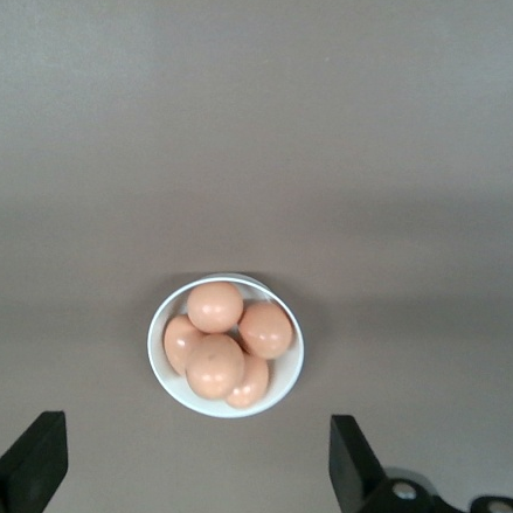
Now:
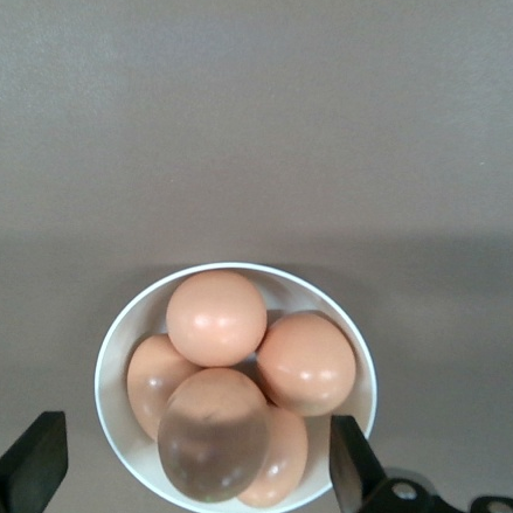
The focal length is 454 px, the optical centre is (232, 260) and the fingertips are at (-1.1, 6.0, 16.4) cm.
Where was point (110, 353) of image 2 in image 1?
[155, 326]
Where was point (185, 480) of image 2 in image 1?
[199, 389]
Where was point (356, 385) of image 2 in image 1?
[292, 341]
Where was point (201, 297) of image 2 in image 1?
[206, 296]
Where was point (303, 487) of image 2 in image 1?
[265, 397]
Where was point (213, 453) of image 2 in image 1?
[213, 380]
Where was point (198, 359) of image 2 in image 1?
[205, 329]
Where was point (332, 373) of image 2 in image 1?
[277, 335]
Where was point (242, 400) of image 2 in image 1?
[229, 351]
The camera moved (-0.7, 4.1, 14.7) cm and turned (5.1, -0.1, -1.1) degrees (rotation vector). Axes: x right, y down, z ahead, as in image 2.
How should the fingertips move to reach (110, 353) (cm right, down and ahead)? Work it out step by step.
Same point in image 1: (155, 326)
Lens distortion: small
With the camera's turn undone = (155, 326) rotated by (-5.1, 0.1, 1.1) degrees = (153, 366)
Disparity in x = 153 - 110 = 43 px
Pixels from centre = 153 - 232 = -79 px
Depth = (focal length · move right - pixels from centre · move ahead) / disparity = (454 · (-0.7) - (-79) · 14.7) / 43 = (-317.8 - (-1161.3)) / 43 = 843.5 / 43 = 19.6 cm
Right of the camera = (x - centre x) · depth / focal length = (110 - 232) · 19.6 / 454 = -5.3 cm
Down from the camera = (y - centre y) · depth / focal length = (353 - 260) · 19.6 / 454 = 4.0 cm
From the fingertips = (right, down, depth) - fingertips = (-5.3, 4.0, 19.6) - (-1.1, 6.0, 16.4) = (-4.2, -2.0, 3.2) cm
Between the fingers? no
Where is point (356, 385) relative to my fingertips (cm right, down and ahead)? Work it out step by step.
Same point in image 1: (292, 341)
Lens distortion: small
With the camera's turn undone = (292, 341) rotated by (-5.1, 0.1, 1.1) degrees = (292, 385)
Disparity in x = 292 - 356 = -64 px
Pixels from centre = 292 - 232 = 60 px
Depth = (focal length · move right - pixels from centre · move ahead) / disparity = (454 · (-0.7) - 60 · 14.7) / (-64) = (-317.8 - 882) / (-64) = -1199.8 / (-64) = 18.7 cm
Right of the camera = (x - centre x) · depth / focal length = (356 - 232) · 18.7 / 454 = 5.1 cm
Down from the camera = (y - centre y) · depth / focal length = (385 - 260) · 18.7 / 454 = 5.1 cm
From the fingertips = (right, down, depth) - fingertips = (5.1, 5.1, 18.7) - (-1.1, 6.0, 16.4) = (6.2, -0.9, 2.3) cm
Between the fingers? no
